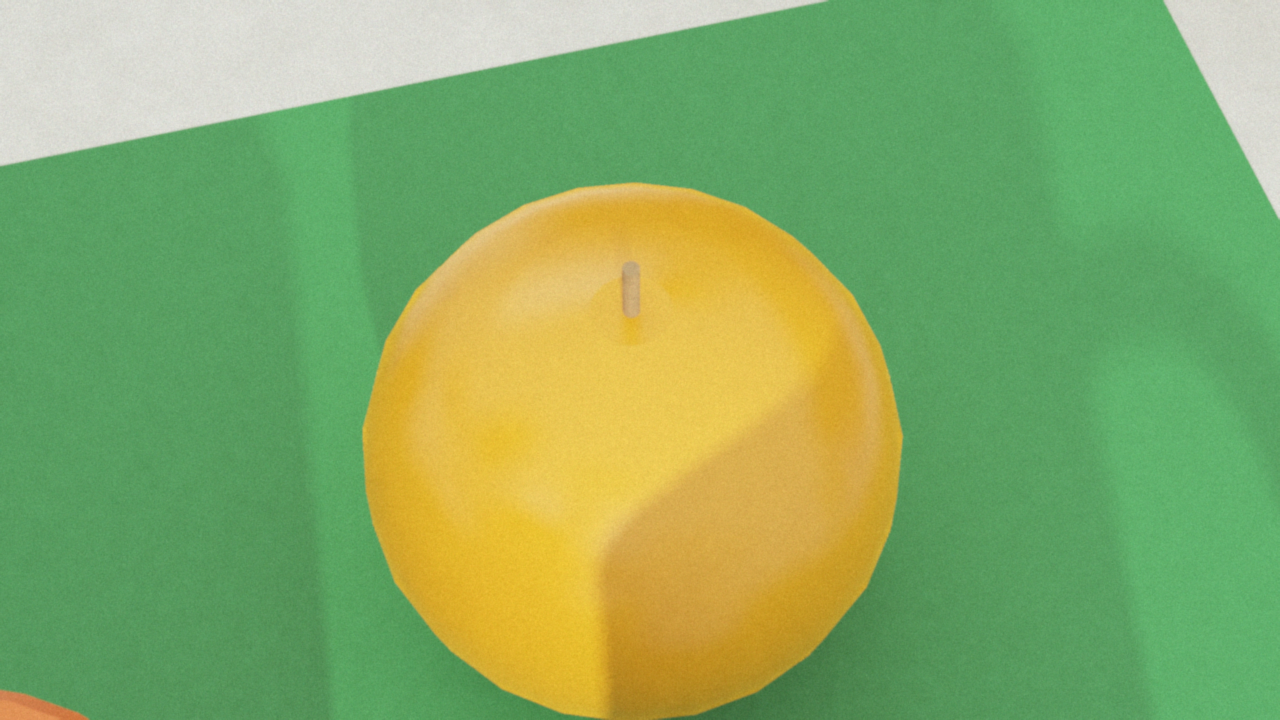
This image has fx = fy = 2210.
Comparing the point at column 46, row 440 and the point at column 659, row 194, the smaller distance from the camera belongs to the point at column 659, row 194.
From the point at column 659, row 194 to the point at column 550, row 237 it is 0.8 inches.
The camera is separated from the point at column 550, row 237 by 12.7 inches.
